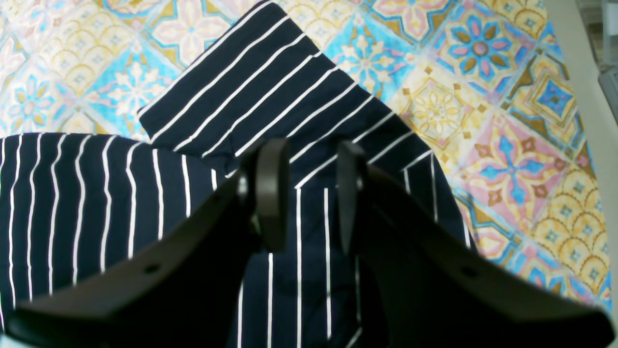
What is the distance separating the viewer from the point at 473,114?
26.6 centimetres

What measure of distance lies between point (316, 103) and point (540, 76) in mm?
234

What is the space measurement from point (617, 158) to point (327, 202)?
0.954ft

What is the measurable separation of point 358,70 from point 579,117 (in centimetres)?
22.6

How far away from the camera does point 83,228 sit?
0.254m

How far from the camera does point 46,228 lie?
10.03 inches

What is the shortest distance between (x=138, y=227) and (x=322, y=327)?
194 mm

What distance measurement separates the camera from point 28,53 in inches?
11.45

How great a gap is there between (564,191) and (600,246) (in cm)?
5.8

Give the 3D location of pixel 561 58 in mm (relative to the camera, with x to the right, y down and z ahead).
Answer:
(265, -122, 274)

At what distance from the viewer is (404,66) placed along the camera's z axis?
0.903 feet

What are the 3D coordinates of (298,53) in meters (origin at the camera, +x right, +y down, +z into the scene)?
(-0.011, -0.127, 0.280)

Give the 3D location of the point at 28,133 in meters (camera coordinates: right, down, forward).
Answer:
(-0.295, -0.043, 0.273)

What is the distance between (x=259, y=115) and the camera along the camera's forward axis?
10.59 inches

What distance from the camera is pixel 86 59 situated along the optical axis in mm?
287

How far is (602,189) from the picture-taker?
0.251 meters

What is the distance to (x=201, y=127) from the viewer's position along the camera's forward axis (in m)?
0.268

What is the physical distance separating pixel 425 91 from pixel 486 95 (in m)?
0.063
